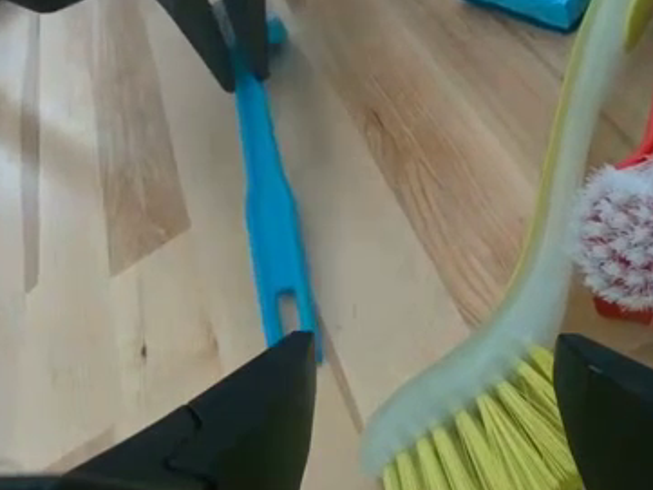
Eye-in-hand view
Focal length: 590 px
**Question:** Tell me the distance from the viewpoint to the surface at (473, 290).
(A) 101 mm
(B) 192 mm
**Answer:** (B) 192 mm

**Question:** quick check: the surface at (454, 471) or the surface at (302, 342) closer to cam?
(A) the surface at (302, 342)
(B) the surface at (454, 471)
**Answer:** (A) the surface at (302, 342)

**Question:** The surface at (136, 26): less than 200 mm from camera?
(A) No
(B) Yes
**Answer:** (A) No

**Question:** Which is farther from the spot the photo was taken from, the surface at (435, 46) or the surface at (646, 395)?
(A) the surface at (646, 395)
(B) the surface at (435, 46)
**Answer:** (B) the surface at (435, 46)

